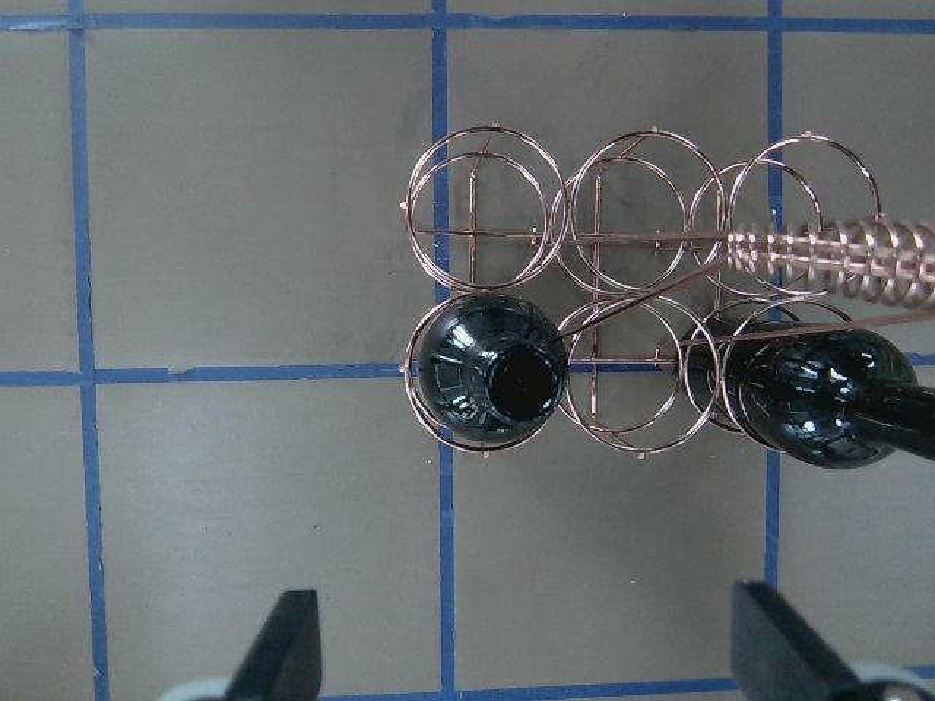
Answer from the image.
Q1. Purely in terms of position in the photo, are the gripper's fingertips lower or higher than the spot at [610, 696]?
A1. higher

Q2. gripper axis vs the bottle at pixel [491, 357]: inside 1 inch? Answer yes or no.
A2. no

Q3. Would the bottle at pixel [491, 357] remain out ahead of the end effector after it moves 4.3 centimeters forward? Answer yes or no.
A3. yes

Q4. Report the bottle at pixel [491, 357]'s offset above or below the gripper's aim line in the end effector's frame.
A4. up 5.0 centimeters

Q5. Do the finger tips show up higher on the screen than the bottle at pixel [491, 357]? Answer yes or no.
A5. no

